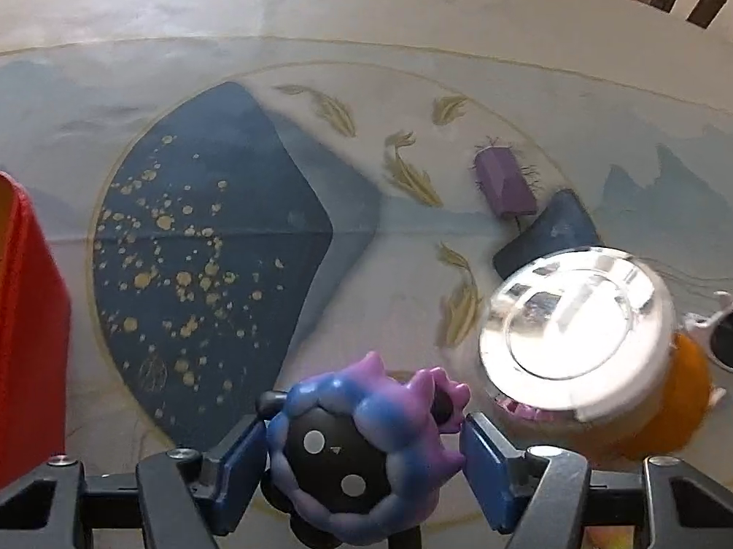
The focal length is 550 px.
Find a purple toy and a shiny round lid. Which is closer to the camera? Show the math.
Purple toy: pixel (359, 459), depth ≈ 12.7 cm
Shiny round lid: pixel (578, 331), depth ≈ 17.8 cm
Depths: 12.7 < 17.8
Closer: purple toy
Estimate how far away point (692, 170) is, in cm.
33.6
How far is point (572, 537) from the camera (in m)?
0.070
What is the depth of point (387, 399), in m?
0.130
